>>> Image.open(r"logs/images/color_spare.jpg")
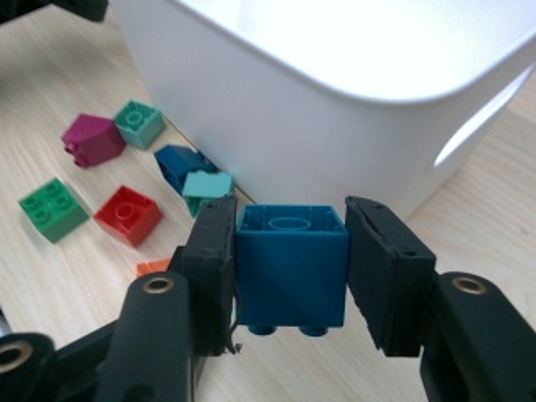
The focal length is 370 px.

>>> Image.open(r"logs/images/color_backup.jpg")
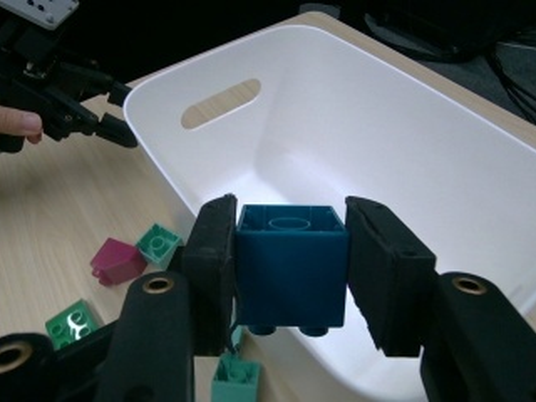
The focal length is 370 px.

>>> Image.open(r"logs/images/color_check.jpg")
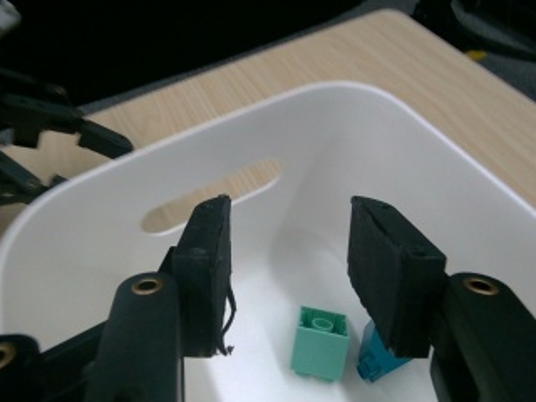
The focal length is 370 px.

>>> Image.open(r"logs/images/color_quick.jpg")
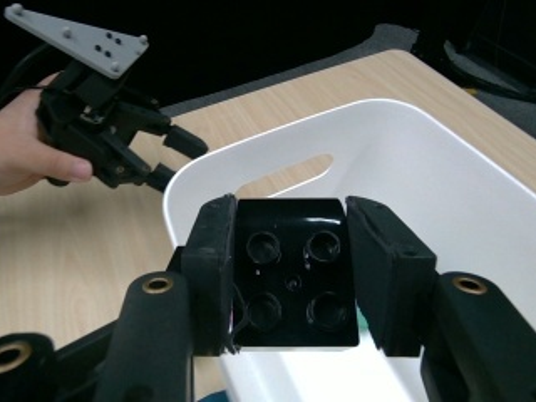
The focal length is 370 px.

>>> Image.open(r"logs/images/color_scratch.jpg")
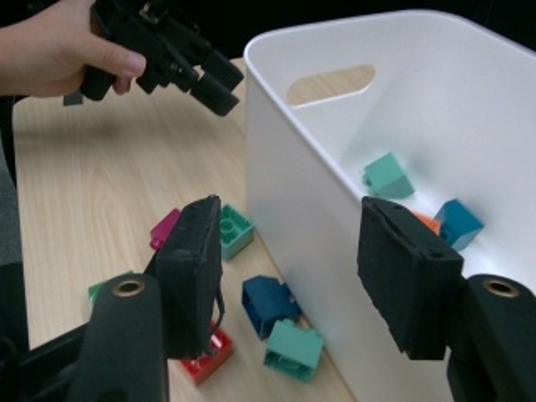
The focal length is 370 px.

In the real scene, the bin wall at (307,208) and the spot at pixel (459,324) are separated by 124 millimetres, point to point.
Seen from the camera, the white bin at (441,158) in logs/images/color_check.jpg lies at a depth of 157 millimetres.
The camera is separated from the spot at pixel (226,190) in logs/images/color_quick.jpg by 245 millimetres.
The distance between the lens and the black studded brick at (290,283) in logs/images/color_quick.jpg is 95 millimetres.
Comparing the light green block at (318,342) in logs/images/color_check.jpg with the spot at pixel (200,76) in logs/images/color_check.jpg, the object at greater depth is the spot at pixel (200,76) in logs/images/color_check.jpg.
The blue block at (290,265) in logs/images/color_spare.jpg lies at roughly 94 millimetres from the camera.
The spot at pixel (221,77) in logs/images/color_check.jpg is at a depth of 419 millimetres.
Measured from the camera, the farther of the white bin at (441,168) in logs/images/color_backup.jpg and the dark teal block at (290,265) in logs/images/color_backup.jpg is the white bin.
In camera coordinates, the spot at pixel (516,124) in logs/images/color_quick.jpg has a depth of 1424 millimetres.
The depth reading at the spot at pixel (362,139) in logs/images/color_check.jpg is 193 millimetres.
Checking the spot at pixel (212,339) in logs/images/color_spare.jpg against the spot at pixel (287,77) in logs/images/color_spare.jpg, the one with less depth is the spot at pixel (212,339) in logs/images/color_spare.jpg.
